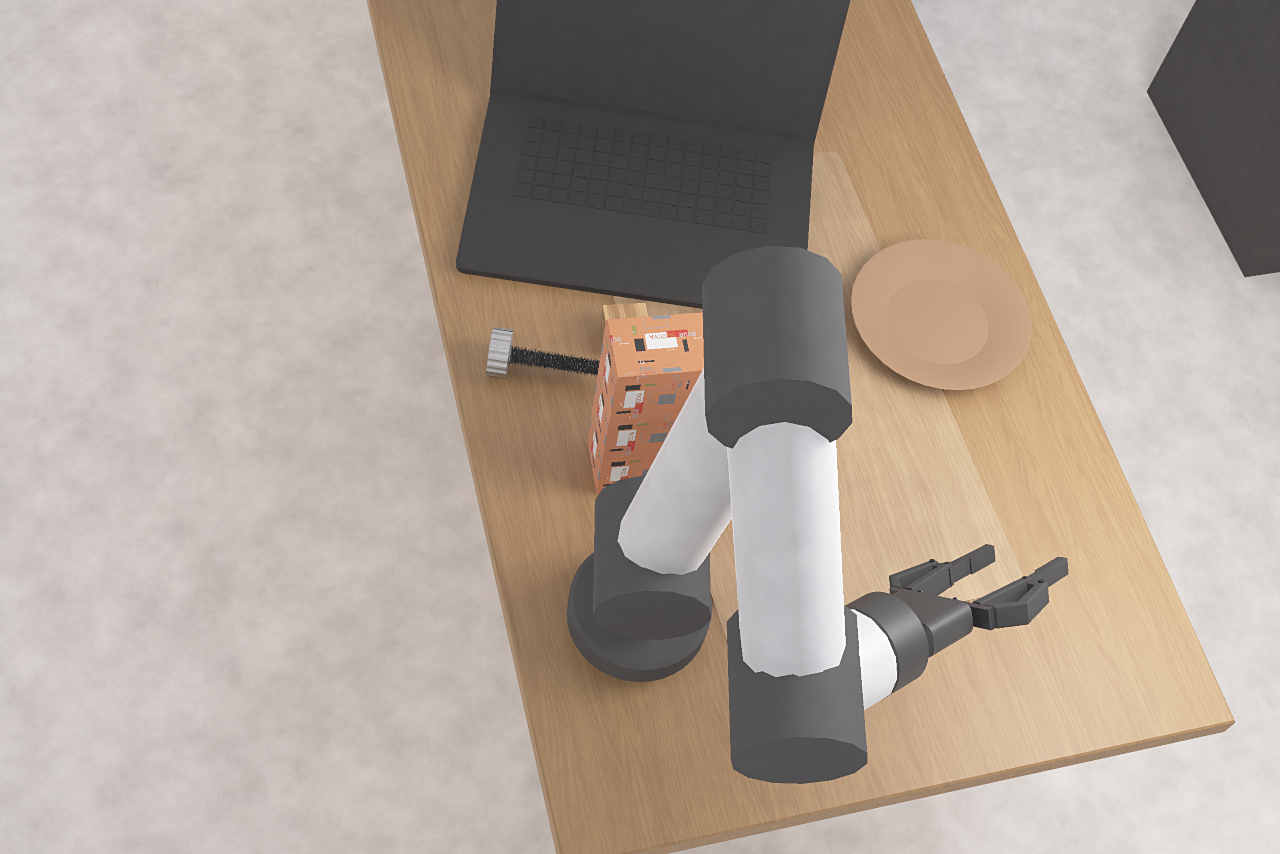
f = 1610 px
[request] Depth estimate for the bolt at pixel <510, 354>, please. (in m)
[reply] 1.53 meters
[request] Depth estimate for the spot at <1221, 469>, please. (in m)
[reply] 2.34 meters
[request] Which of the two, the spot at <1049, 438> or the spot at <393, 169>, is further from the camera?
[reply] the spot at <393, 169>
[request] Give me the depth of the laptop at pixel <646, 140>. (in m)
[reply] 1.71 meters
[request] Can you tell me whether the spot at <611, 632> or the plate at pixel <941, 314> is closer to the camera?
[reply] the spot at <611, 632>
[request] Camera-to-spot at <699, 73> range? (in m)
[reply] 1.69 meters
